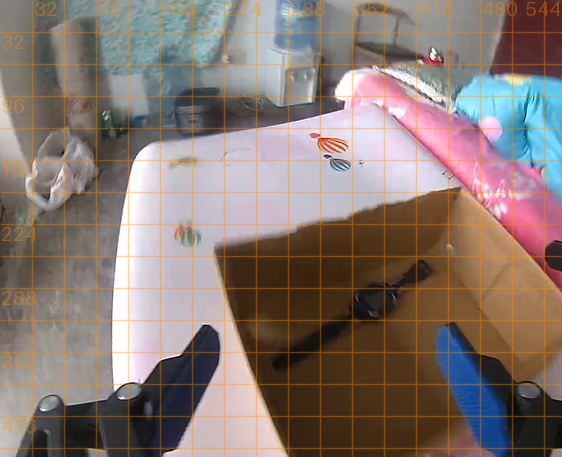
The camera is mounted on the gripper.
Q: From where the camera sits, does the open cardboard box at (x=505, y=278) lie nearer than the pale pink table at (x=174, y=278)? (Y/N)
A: Y.
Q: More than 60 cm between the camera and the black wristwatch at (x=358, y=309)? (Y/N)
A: N.
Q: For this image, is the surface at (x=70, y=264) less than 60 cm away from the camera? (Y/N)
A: N.
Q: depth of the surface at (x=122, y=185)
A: 130.0 cm.
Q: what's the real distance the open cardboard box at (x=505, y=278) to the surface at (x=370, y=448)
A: Around 25.0 cm, point to point.
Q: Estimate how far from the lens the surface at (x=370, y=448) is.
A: About 23.4 cm from the camera.
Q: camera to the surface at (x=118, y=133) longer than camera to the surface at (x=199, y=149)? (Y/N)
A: Y.
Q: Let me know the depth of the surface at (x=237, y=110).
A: About 183.9 cm from the camera.
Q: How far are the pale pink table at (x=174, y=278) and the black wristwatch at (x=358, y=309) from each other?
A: Somewhere around 23.0 cm.
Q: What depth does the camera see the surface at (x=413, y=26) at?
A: 185.5 cm, roughly.
